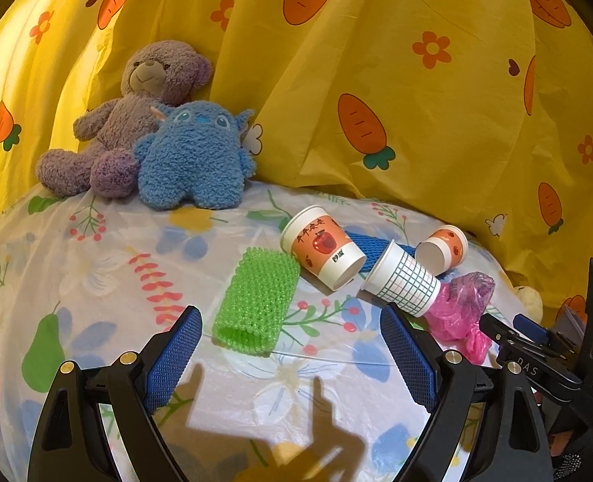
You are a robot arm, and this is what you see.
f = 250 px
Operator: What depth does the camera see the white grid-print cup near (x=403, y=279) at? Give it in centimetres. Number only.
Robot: 23.8
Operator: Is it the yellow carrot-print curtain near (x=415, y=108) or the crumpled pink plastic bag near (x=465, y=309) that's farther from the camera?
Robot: yellow carrot-print curtain
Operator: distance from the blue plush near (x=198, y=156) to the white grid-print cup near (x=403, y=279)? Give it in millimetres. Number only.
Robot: 311
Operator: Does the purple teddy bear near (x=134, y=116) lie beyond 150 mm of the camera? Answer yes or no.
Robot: yes
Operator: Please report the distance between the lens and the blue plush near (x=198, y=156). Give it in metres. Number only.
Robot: 0.318
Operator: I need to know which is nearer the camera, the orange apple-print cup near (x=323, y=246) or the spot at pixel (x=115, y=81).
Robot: orange apple-print cup near (x=323, y=246)
